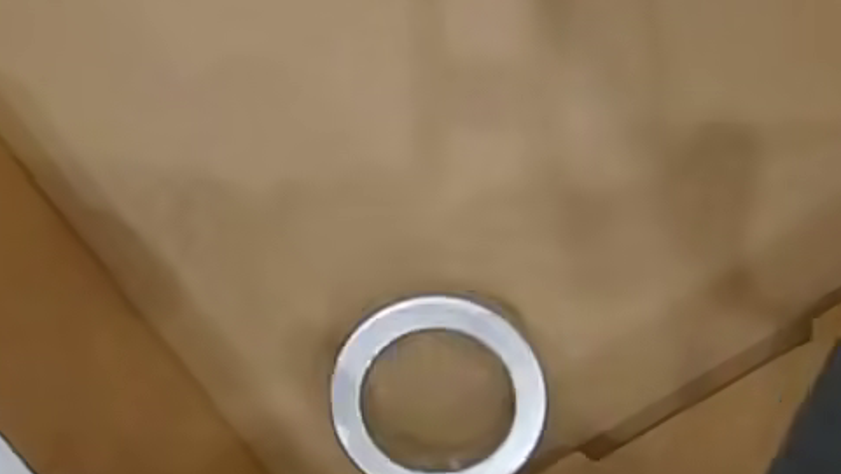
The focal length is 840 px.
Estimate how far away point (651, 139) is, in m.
0.182
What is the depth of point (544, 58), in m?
0.180
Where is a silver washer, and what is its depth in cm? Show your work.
Position in the image: (457, 315)
Endpoints: (331, 398), (544, 398)
Span in pixels = 544 − 331 = 213 px
Actual span ≈ 4.9 cm
Depth = focal length × actual span ÷ span in pixels = 840 × 4.9 ÷ 213 = 19.3 cm
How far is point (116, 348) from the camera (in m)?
0.182
